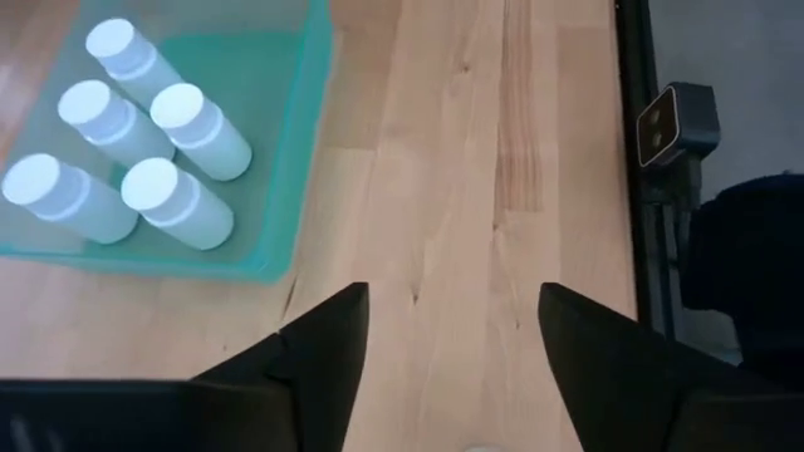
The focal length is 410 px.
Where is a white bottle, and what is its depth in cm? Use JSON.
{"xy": [52, 187], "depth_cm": 25.4}
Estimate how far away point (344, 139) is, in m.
0.338
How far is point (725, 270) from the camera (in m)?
0.271
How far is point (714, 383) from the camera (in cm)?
5.7
